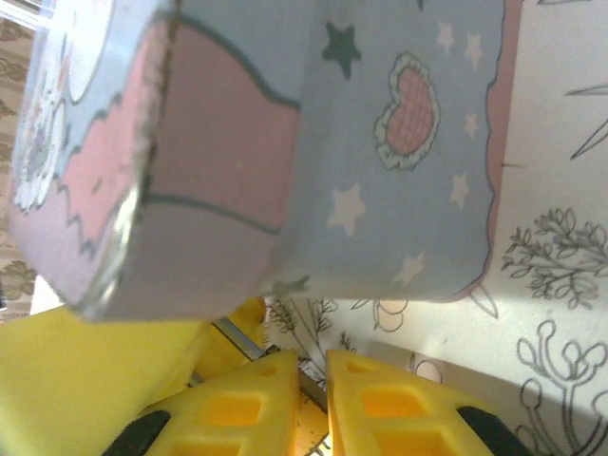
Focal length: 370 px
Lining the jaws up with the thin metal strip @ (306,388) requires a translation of 0.001 m to the left and 0.004 m down.
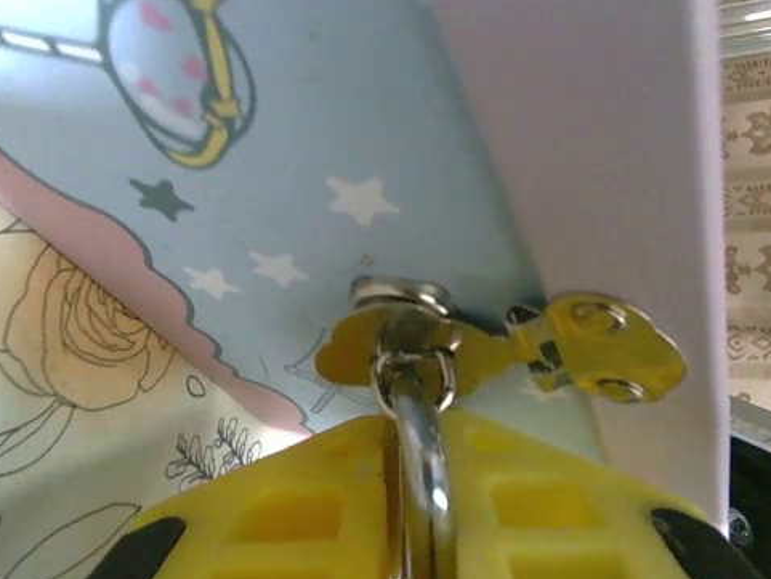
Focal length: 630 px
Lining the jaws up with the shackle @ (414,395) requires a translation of 0.001 m to the left and 0.020 m up.
